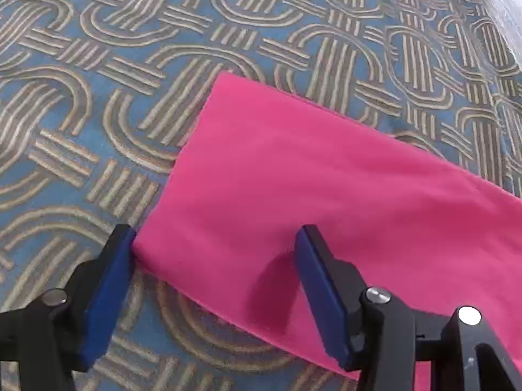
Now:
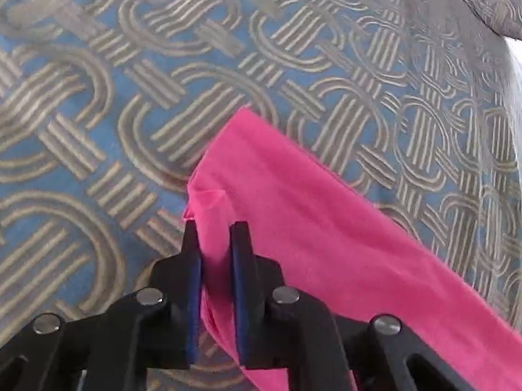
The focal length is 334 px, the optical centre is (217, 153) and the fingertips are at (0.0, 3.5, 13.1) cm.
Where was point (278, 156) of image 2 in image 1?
[274, 110]
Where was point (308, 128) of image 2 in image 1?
[297, 78]
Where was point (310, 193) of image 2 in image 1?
[317, 139]
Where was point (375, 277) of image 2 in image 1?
[411, 204]
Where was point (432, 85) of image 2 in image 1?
[411, 10]
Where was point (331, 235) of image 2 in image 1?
[351, 175]
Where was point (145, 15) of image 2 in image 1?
[107, 18]
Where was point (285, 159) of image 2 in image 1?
[281, 112]
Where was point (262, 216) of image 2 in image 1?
[271, 175]
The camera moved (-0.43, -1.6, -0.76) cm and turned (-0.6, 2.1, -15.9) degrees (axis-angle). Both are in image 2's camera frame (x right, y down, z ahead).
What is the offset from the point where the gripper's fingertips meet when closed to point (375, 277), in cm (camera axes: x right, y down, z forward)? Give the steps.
Match in image 1: (411, 204)
Lens distortion: too large to triangulate
Depth ≈ 14.2 cm
Right of the camera ≈ 7.7 cm
Down from the camera ≈ 6.1 cm
Offset = (right, down, depth) − fingertips = (7.7, 6.1, 14.2) − (0.0, 3.5, 13.1) = (7.7, 2.6, 1.1) cm
Between the fingers? no
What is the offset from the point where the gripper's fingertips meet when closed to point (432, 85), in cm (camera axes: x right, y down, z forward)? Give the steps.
Match in image 1: (411, 10)
Lens distortion: too large to triangulate
Depth ≈ 24.9 cm
Right of the camera ≈ 19.3 cm
Down from the camera ≈ -6.1 cm
Offset = (right, down, depth) − fingertips = (19.3, -6.1, 24.9) − (0.0, 3.5, 13.1) = (19.3, -9.6, 11.8) cm
Between the fingers? no
